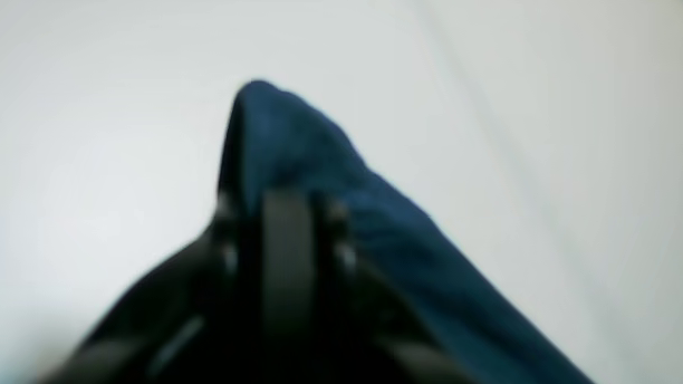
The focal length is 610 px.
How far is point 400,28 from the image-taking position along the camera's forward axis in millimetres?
295

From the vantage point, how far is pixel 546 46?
351 millimetres

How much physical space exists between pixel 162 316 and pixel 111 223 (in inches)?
4.64

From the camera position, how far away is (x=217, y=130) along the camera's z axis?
22.4 cm

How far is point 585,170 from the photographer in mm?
334

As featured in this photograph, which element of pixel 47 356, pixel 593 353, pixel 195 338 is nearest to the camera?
pixel 195 338

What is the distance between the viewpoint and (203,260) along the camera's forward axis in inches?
3.75

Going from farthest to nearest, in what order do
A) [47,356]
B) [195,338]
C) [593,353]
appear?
[593,353] → [47,356] → [195,338]

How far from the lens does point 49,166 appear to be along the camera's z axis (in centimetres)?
18.4

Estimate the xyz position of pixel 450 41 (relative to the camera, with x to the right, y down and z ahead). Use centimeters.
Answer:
(5.0, -7.0, 31.0)

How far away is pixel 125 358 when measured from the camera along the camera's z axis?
2.85 inches

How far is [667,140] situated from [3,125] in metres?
0.357

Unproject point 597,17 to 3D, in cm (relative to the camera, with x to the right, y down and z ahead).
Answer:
(14.6, -9.9, 38.9)

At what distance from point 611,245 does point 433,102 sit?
0.121m

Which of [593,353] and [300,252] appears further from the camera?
[593,353]

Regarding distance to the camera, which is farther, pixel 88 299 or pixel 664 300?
pixel 664 300

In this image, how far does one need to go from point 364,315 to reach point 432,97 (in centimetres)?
21.3

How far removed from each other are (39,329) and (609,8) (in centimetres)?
37.1

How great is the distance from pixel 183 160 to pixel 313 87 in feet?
0.223

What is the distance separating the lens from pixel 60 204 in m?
0.181

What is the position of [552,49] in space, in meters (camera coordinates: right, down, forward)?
(0.110, -0.074, 0.354)

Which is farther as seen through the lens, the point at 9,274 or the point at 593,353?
the point at 593,353

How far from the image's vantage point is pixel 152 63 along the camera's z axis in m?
0.218
